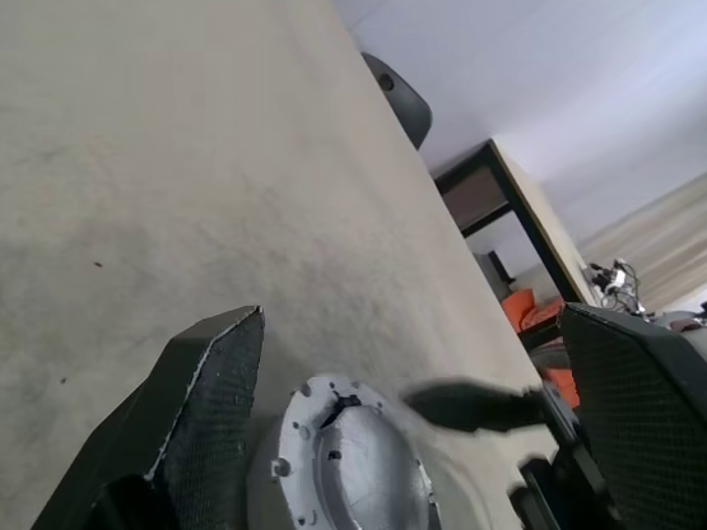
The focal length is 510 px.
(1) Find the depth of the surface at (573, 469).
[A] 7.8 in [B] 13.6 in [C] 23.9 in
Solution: A
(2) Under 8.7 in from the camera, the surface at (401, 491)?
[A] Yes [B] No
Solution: A
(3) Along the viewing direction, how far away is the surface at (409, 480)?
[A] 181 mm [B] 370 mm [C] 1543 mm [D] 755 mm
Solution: A
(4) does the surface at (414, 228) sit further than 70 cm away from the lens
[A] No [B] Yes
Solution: A
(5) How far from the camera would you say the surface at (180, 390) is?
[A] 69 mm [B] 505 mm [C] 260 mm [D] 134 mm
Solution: A
